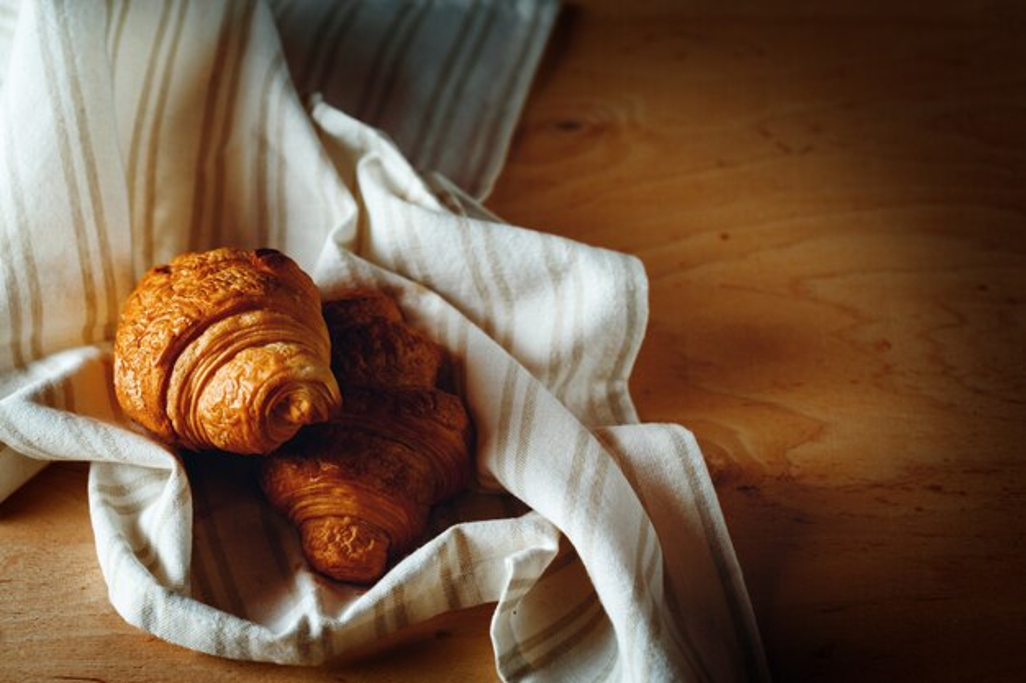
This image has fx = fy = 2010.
Q: How much jaw opening does the baked pastry at (372, 444) require? No need to be exact.
A: Best guess: 7 cm.
Q: How much distance separates the camera from the baked pastry at (372, 444)? No need to be exact.
A: Looks like 83 cm.
